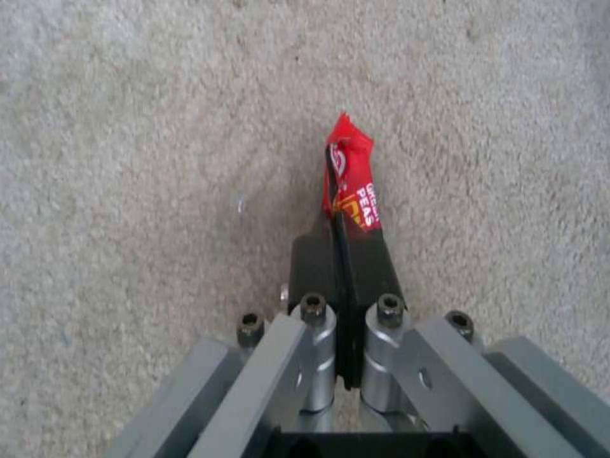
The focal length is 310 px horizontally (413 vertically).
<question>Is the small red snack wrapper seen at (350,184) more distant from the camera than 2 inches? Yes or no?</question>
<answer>yes</answer>
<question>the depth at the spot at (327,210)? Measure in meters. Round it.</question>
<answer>0.13</answer>
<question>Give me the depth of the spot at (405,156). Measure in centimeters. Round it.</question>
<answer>15</answer>
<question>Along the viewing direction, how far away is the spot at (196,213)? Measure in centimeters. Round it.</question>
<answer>13</answer>
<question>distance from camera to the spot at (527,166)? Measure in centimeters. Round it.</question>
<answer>17</answer>
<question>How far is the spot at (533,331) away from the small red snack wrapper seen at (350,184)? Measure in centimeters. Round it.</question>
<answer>12</answer>
